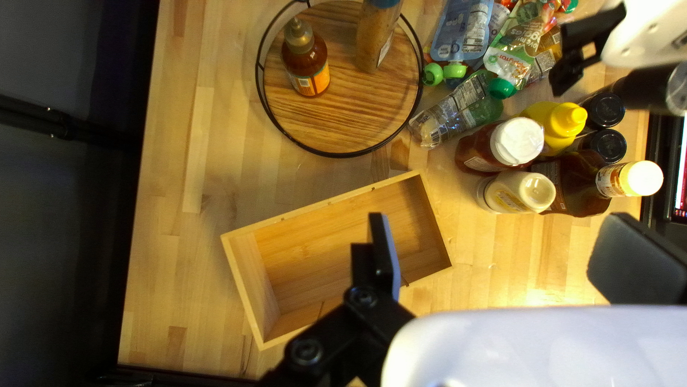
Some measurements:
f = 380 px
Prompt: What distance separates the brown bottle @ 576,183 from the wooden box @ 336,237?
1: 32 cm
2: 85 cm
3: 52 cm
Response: 1

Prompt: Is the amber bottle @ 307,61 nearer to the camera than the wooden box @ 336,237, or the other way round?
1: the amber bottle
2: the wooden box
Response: 1

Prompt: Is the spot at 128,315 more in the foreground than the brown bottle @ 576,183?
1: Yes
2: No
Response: 2

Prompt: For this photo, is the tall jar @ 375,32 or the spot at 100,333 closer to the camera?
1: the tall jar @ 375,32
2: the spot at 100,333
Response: 1

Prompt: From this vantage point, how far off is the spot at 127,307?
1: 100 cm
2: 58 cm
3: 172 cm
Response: 2

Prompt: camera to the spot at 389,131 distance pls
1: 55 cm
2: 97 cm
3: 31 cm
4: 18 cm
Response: 1

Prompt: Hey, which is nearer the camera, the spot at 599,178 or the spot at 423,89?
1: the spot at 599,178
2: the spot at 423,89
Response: 1

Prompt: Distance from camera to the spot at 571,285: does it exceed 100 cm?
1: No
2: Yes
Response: 1

